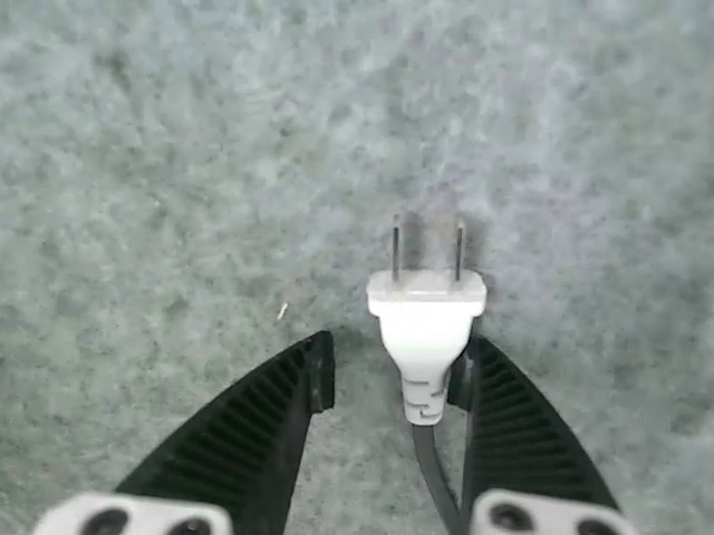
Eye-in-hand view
estimated depth of the white two-prong plug at 427,317: 105 millimetres.
distance point 203,504 to the white two-prong plug at 427,317: 54 millimetres.
3D distance between point 115,105 and point 129,66: 9 millimetres.
point 115,105 depth: 101 millimetres.
point 694,132 vs point 608,369 closest: Point 694,132.
real distance point 608,369 to point 353,163: 77 millimetres.
